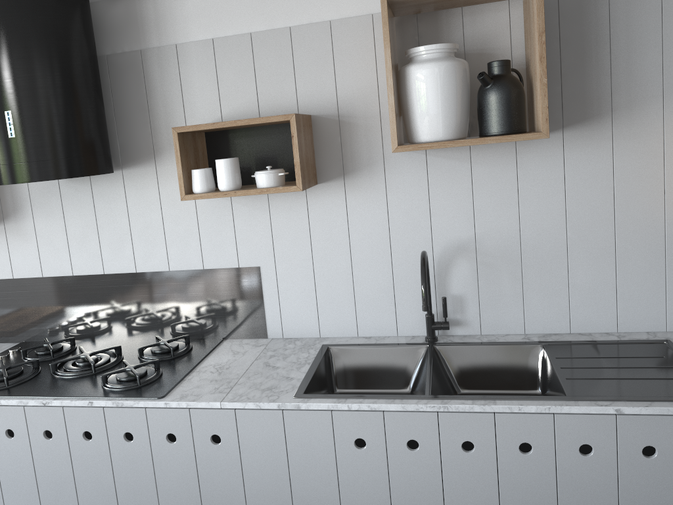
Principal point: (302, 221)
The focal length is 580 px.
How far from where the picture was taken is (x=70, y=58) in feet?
6.68

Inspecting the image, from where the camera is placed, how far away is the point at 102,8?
2304 millimetres

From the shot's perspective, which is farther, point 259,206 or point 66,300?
point 66,300

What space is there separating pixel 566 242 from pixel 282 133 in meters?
1.09

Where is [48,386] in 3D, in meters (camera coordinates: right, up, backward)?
(-0.90, -0.58, -2.06)

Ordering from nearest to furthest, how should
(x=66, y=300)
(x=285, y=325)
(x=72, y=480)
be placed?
(x=72, y=480), (x=285, y=325), (x=66, y=300)

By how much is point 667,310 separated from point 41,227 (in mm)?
2455

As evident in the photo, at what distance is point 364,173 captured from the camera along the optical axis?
7.07ft

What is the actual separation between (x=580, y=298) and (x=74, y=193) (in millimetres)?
2022

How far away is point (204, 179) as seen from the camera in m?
2.06

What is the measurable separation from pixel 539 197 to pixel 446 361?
66 cm

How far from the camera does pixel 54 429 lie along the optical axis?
196 centimetres

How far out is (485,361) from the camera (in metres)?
2.03

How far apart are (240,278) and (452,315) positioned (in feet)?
2.74

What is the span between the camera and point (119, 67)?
7.60ft

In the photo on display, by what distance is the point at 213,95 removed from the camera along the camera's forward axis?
2.24 metres

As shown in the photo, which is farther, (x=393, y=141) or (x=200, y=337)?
(x=200, y=337)

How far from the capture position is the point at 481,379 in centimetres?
203

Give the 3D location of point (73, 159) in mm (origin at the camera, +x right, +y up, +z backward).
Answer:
(-812, 219, -2051)

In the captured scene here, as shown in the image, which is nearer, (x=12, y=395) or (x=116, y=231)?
(x=12, y=395)

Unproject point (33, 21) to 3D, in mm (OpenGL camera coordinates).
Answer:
(-912, 674, -1959)

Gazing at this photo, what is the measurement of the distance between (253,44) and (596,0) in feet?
3.86

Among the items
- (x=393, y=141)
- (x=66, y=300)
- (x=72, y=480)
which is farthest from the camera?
(x=66, y=300)
